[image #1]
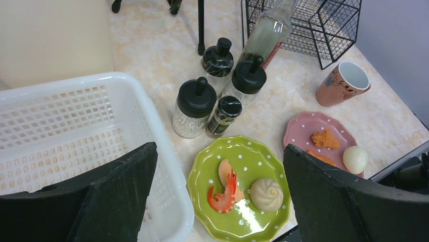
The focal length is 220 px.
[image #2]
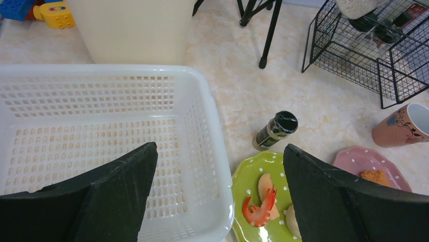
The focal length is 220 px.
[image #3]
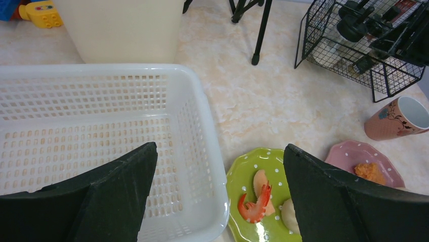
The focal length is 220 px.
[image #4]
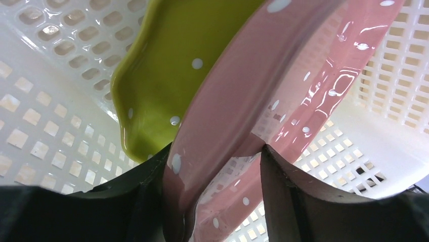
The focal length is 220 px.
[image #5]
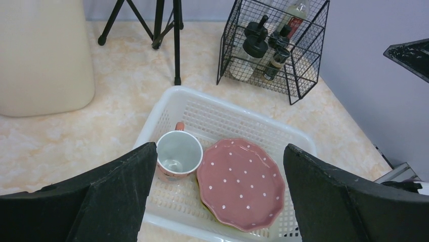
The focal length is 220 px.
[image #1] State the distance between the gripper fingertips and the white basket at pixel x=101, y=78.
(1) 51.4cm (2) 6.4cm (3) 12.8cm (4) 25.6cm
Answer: (4) 25.6cm
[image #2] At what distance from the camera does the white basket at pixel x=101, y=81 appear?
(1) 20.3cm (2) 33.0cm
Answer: (2) 33.0cm
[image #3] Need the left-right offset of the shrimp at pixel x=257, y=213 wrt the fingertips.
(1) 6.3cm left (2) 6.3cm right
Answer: (2) 6.3cm right
